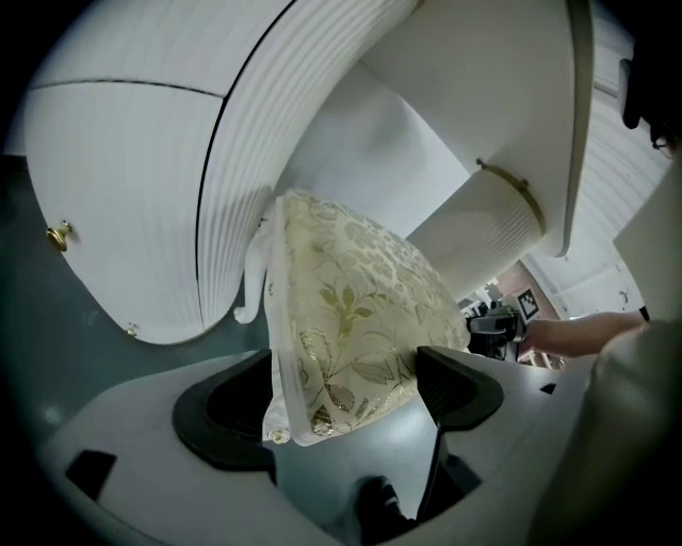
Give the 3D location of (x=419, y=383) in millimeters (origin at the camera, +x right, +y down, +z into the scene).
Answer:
(52, 77, 93)

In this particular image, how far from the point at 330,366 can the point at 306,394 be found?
0.065ft

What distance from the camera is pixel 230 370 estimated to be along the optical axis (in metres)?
0.06

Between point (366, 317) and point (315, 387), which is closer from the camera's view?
point (315, 387)

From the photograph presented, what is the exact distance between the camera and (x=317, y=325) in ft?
0.30

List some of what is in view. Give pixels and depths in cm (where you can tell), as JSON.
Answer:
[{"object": "curved white stool leg", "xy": [254, 276]}, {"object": "cushion", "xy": [352, 309], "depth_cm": 10.7}]

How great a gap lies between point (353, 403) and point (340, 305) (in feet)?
0.20

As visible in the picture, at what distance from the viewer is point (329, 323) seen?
9.6 centimetres

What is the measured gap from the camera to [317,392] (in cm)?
7.3

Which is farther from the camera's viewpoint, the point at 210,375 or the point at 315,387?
the point at 315,387

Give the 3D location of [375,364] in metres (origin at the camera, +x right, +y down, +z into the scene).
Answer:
(0.020, 0.058, 0.094)

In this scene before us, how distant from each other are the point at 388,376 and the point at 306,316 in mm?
66

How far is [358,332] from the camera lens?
3.95 inches

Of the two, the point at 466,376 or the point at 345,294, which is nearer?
the point at 466,376

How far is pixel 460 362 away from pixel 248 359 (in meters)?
0.11

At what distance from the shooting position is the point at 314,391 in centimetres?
7.3

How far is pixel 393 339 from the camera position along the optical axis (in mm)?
107

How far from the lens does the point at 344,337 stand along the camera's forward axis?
0.10 meters
